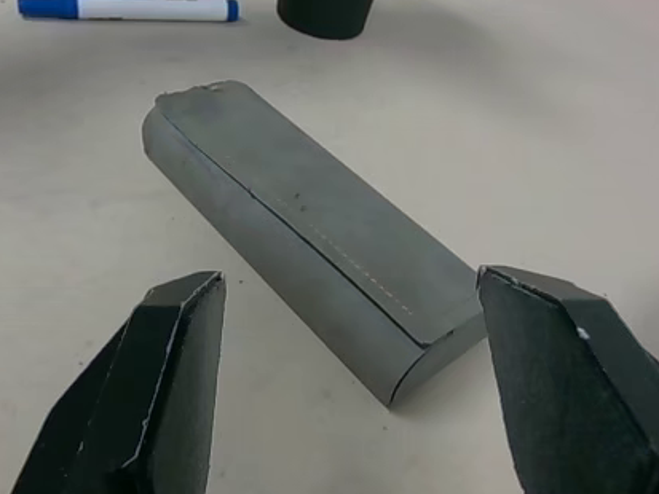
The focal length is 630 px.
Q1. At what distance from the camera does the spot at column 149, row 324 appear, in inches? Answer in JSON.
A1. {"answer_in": 3.0}

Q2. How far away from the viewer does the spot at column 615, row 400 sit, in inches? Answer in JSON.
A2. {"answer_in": 2.7}

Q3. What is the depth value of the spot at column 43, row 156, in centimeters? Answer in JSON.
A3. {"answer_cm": 25.3}

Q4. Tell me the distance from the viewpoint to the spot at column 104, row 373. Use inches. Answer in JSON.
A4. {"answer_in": 2.7}

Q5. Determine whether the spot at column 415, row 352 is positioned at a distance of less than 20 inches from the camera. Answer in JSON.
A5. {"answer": true}

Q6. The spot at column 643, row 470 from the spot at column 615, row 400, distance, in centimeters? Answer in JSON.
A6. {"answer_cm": 0.7}

